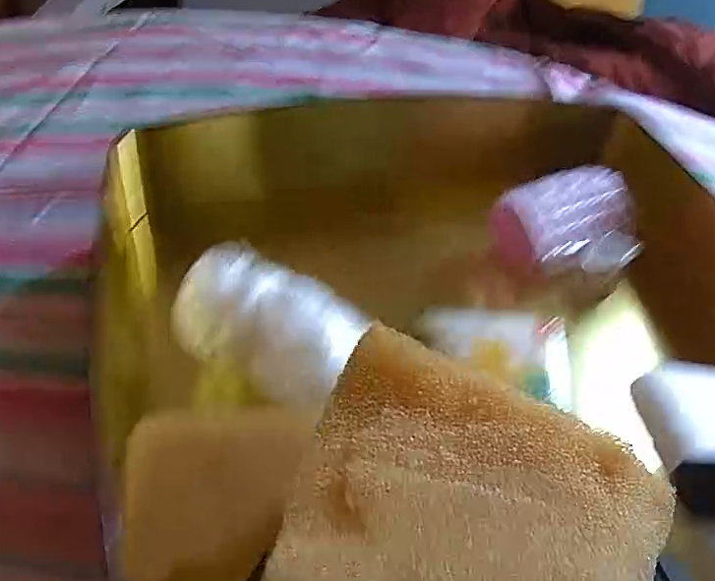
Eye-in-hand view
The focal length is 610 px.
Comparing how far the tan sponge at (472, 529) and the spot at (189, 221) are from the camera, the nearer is the tan sponge at (472, 529).
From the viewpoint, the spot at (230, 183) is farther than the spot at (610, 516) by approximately 19 centimetres.
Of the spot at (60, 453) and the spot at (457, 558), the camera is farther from the spot at (60, 453).
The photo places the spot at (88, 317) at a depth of 24 centimetres.
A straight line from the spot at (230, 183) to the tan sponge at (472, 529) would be 23 centimetres long.
